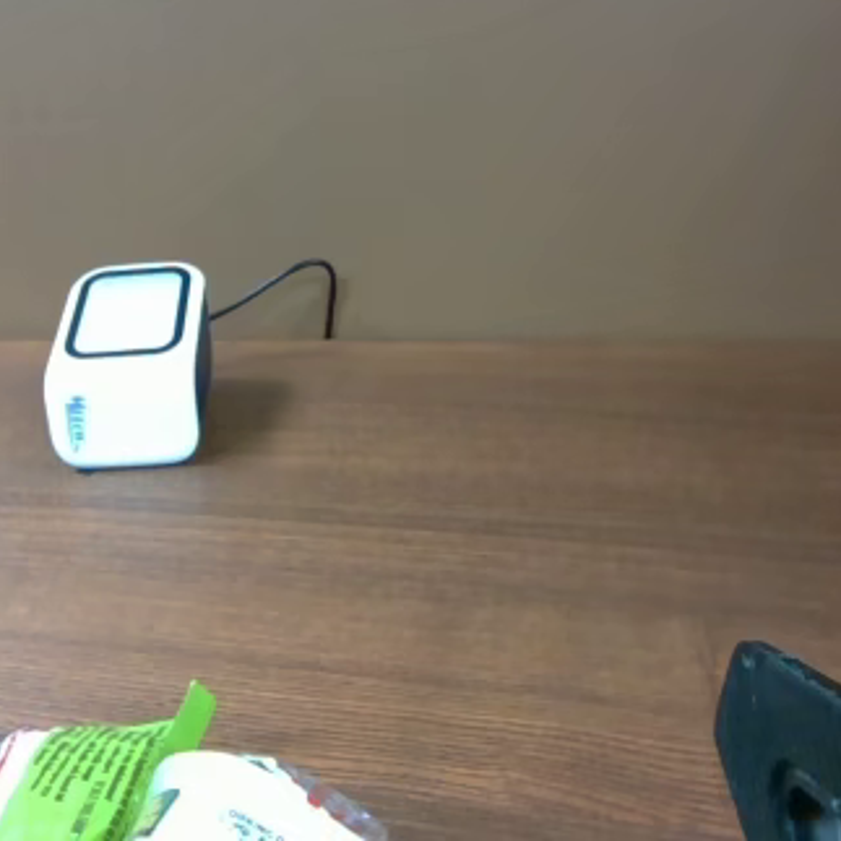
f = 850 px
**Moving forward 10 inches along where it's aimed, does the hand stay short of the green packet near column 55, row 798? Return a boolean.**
False

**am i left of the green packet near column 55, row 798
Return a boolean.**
False

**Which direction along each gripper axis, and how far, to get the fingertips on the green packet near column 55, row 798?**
3.1 inches left, 6.1 inches down, 4.2 inches forward

